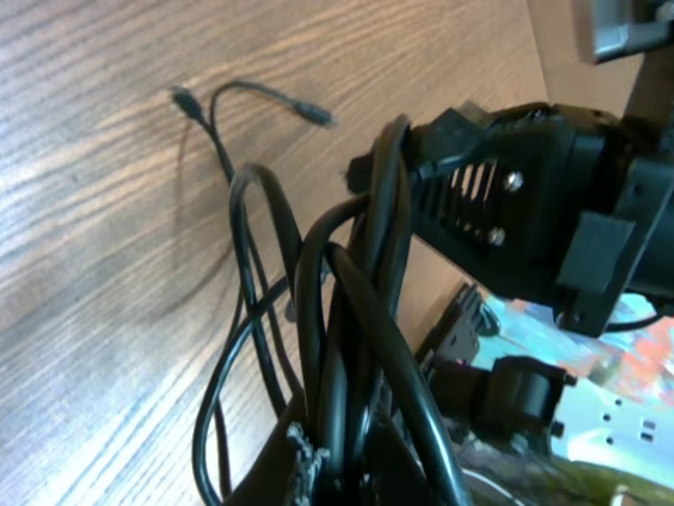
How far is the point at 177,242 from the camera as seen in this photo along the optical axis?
1.086 feet

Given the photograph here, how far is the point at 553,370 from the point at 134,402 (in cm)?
34.8

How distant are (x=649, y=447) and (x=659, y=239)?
28.3cm

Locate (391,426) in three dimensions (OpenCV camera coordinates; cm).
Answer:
(0.9, 2.9, 7.5)

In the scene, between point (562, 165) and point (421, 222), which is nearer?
point (562, 165)

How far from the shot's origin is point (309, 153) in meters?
0.414

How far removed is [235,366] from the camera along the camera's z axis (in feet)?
1.209

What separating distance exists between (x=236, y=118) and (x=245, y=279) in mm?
129

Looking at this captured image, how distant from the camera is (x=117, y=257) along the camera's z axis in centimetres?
30.3

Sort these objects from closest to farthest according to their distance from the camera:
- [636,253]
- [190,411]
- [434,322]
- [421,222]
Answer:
[636,253]
[421,222]
[190,411]
[434,322]

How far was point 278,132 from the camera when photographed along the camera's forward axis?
389mm

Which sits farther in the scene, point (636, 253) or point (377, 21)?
point (377, 21)

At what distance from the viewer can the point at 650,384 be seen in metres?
0.777

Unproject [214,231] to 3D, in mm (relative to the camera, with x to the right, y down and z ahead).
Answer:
(-94, -17, 351)

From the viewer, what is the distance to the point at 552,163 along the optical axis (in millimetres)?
147

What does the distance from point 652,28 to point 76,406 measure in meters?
0.344

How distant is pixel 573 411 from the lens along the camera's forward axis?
378 millimetres

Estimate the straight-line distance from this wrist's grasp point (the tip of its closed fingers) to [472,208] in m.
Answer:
0.100

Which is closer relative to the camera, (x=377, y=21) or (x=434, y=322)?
(x=377, y=21)

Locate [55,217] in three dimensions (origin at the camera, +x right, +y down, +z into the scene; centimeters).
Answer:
(-17.0, -2.2, 27.7)

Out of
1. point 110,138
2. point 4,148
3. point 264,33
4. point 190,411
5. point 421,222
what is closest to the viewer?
point 421,222

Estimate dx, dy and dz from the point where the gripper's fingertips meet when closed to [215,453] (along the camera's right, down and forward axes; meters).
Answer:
(-0.096, 0.123, 0.263)

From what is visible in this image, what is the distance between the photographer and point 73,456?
28.8cm

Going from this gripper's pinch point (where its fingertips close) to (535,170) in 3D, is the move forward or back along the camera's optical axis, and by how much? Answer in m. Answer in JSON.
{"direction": "forward", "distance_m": 0.055}

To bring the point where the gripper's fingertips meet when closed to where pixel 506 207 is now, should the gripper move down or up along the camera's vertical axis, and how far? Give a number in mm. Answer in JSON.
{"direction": "up", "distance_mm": 50}

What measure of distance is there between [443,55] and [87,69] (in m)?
0.416

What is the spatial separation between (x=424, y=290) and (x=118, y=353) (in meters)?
0.350
